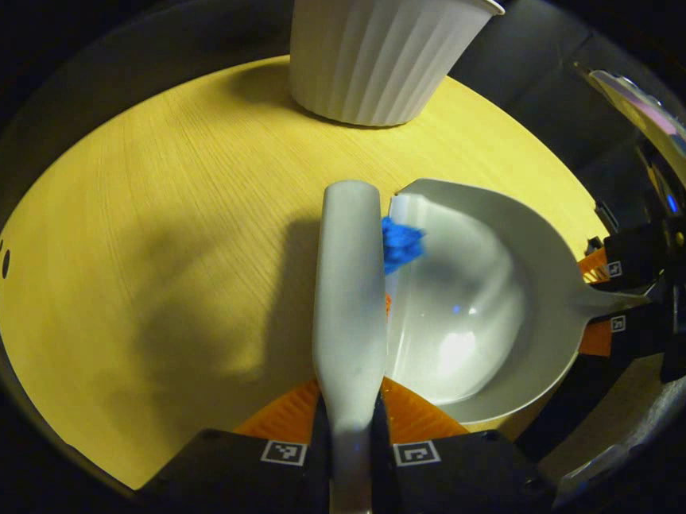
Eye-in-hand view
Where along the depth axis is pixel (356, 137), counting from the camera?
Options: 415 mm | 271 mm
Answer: 271 mm
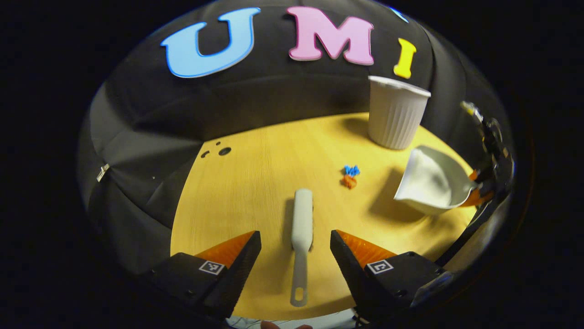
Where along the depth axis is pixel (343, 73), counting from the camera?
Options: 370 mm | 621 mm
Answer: 370 mm
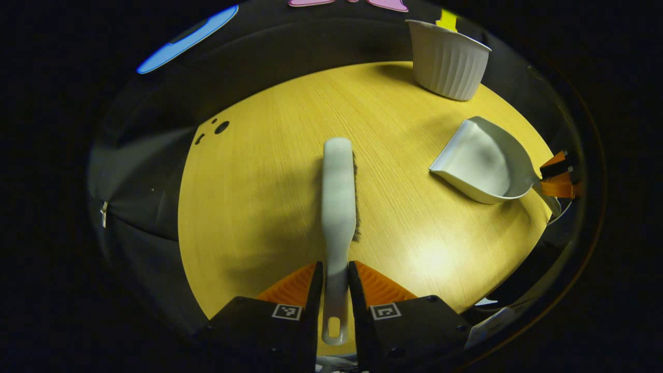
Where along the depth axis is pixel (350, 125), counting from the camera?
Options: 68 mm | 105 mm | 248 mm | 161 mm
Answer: 248 mm
